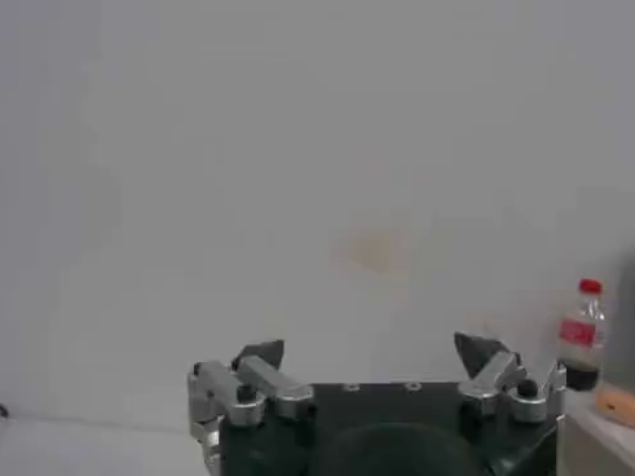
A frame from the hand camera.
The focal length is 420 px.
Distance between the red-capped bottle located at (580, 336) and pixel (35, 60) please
34.6 in
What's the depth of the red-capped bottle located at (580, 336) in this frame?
22.9 in
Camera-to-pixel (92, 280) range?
25.9 in
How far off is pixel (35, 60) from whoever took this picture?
24.9 in
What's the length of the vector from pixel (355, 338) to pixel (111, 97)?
19.9 in
